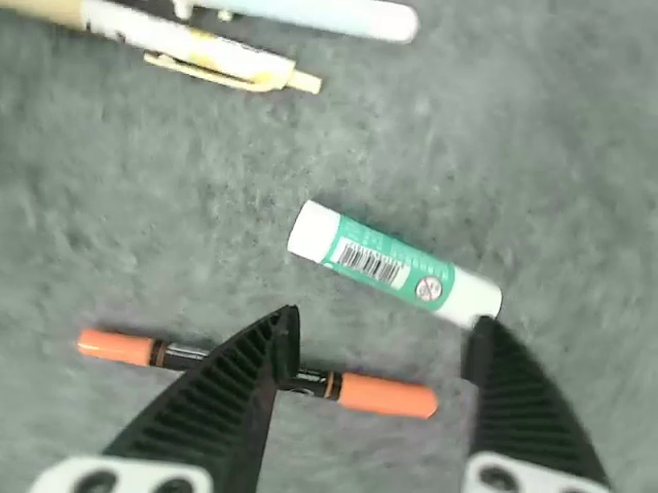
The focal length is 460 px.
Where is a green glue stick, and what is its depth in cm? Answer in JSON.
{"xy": [325, 236], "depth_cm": 16.1}
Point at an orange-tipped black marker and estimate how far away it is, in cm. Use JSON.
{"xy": [362, 392], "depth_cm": 18.1}
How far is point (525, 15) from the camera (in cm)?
16.9
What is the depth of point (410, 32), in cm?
16.2
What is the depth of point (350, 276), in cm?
18.4
